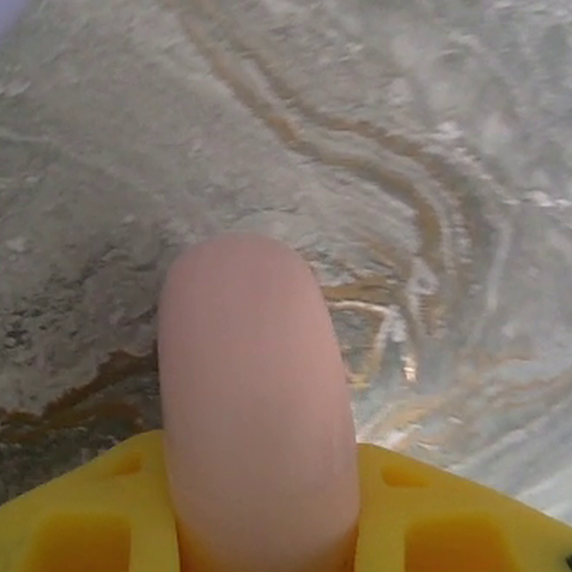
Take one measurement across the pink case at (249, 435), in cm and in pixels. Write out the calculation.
Physical size: about 1.9 cm
Edge pixels: (164, 443), (353, 426)
Size in the image = sqrt((353 - 164)^2 + (443 - 426)^2) = 190 px
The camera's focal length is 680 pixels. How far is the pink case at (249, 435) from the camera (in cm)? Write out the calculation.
Distance = focal length * physical size / size in the image = 680 * 1.9 / 190 = 6.8 cm
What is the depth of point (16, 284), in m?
0.099
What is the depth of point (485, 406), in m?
0.151
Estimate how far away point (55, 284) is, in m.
0.101
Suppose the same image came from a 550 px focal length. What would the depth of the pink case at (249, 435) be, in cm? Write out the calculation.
Distance = focal length * physical size / size in the image = 550 * 1.9 / 190 = 5.5 cm
